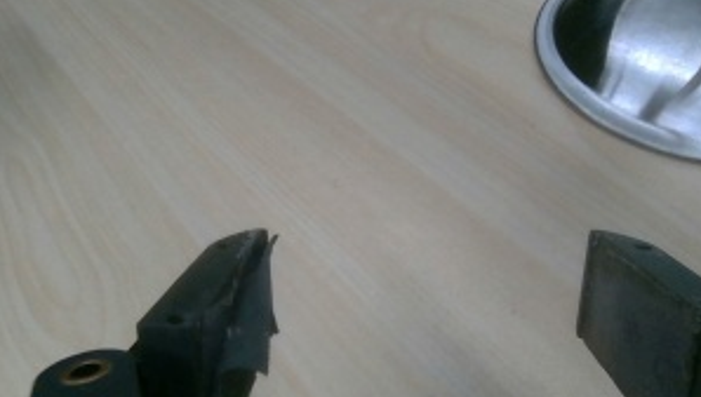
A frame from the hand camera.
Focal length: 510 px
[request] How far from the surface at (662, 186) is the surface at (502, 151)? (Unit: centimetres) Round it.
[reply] 6 cm
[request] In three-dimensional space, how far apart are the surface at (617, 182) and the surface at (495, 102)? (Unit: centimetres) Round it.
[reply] 6 cm
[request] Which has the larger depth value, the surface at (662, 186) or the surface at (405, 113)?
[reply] The surface at (405, 113)
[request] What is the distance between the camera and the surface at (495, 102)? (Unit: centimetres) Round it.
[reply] 21 cm
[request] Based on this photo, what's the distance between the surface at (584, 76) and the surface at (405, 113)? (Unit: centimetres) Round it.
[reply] 7 cm
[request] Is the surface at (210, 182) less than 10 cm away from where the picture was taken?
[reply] No
